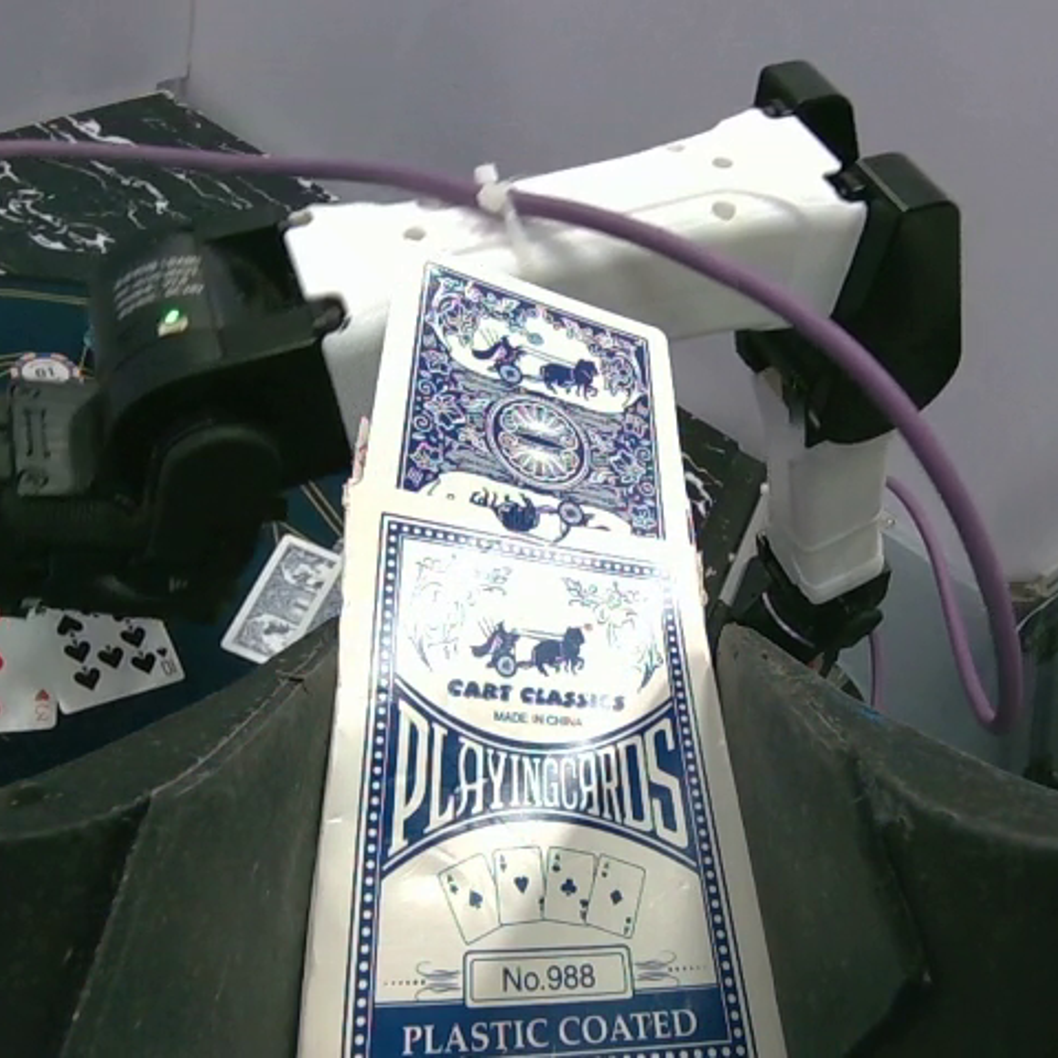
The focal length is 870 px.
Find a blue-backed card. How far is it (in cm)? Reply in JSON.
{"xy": [523, 402], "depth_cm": 16.8}
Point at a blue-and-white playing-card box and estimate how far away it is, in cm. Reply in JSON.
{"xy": [534, 871], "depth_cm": 12.0}
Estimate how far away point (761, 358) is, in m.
0.39
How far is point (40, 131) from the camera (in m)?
0.77
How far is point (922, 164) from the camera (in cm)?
68.9
